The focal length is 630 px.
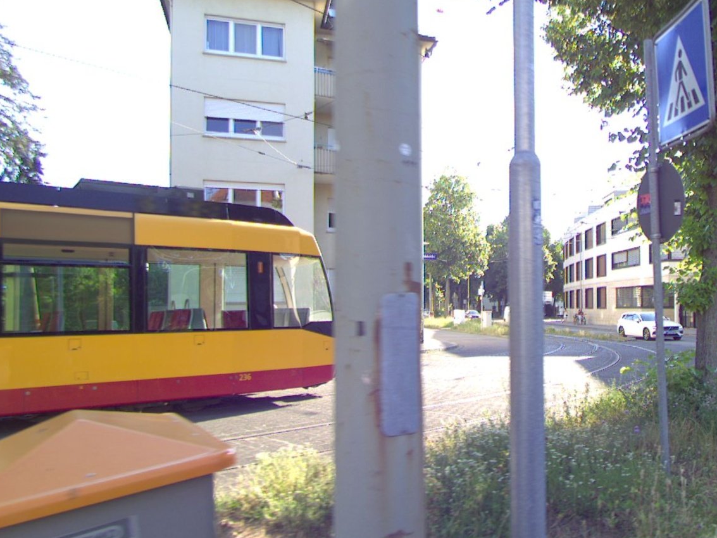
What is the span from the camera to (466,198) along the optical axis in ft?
230

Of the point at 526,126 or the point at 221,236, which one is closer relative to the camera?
the point at 526,126

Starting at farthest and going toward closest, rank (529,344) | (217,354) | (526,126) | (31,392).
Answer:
(529,344), (217,354), (31,392), (526,126)

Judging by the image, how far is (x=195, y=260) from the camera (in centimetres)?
1266

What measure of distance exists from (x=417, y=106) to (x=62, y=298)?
8.15 meters

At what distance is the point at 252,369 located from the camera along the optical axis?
1050cm

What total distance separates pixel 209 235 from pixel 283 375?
99.9 inches

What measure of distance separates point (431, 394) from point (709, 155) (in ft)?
20.7

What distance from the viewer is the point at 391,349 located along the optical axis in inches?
972

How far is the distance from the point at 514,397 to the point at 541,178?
28.8 feet

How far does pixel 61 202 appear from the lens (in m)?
9.47

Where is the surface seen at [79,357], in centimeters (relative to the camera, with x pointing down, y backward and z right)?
(117, -913, -380)

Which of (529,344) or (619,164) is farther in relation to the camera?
(529,344)

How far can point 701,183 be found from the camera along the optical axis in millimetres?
6983

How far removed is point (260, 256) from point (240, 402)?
2.50 meters

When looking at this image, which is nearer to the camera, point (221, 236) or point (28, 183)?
point (28, 183)

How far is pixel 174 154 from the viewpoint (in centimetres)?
2407

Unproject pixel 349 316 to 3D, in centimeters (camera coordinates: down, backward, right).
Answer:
(16, -223, -2)

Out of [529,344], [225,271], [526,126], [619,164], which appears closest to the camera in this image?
[526,126]

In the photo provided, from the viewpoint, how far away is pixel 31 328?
895cm

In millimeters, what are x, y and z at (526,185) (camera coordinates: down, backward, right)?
(-360, -2736, 750)

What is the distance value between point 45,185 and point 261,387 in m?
4.23

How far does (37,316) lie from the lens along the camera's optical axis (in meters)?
8.99
